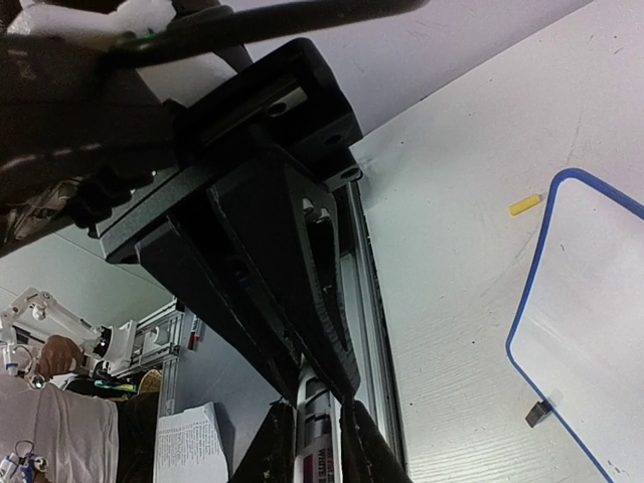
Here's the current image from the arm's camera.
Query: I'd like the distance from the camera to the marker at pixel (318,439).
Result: 3.3 inches
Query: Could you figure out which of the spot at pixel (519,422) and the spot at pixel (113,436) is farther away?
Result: the spot at pixel (113,436)
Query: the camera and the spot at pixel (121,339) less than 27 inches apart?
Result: no
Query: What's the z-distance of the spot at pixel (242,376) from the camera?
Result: 22.2 inches
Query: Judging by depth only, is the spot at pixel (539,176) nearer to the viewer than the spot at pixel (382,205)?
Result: yes
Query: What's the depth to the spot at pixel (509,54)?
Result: 19.1 inches
